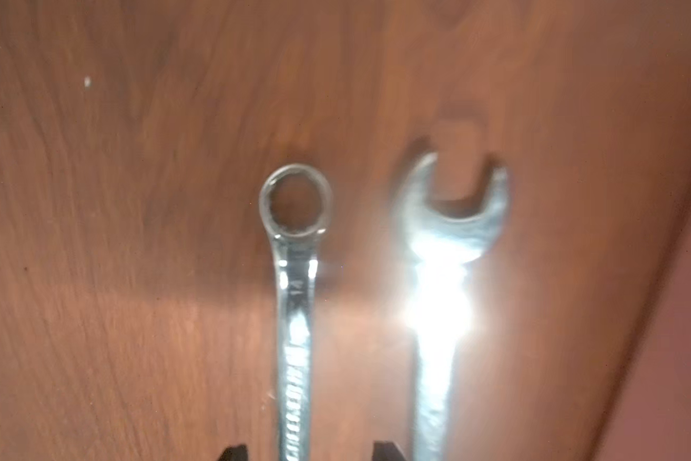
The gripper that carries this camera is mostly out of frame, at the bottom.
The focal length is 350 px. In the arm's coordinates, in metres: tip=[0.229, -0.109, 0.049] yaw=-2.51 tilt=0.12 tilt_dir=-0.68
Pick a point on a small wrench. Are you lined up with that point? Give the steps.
Small wrench: pixel (295, 346)
Where the gripper would land: (318, 351)
Error right in the picture ≈ -0.008 m
Error up in the picture ≈ 0.004 m
Picture right, in the arm's axes = (cos(yaw), sin(yaw)) = (cos(-2.51), sin(-2.51)) = (-0.807, -0.590)
Picture up, in the arm's axes = (-sin(yaw), cos(yaw)) = (0.590, -0.807)
Move = error right × picture right + error up × picture up = -0.008 × (-0.807, -0.590) + 0.004 × (0.590, -0.807) = (0.009, 0.001) m
New position = tip + move = (0.229, -0.109) + (0.009, 0.001) = (0.238, -0.108) m
Distance to move = √(0.009² + 0.001²) = 0.009 m
Lined up (within 0.02 m)? 0.009 < 0.02, so yes
